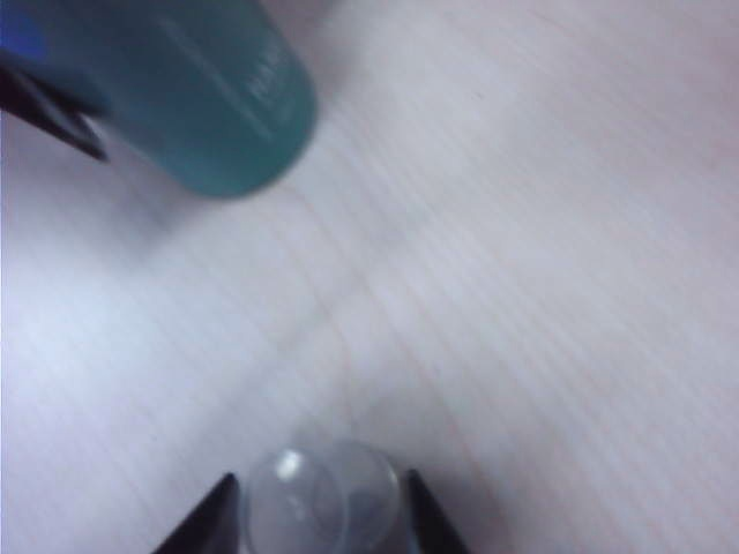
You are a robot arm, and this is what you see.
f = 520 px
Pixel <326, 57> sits 5.7 inches from the camera.
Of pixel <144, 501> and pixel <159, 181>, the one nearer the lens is pixel <144, 501>.
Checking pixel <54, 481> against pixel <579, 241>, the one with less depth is pixel <579, 241>.
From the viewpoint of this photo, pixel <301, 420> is 4.7 inches away.
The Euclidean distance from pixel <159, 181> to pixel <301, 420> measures 3.2 inches.
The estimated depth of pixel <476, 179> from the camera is 4.8 inches.
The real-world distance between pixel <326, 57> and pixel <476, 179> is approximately 2.3 inches.
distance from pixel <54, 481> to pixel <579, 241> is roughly 5.5 inches
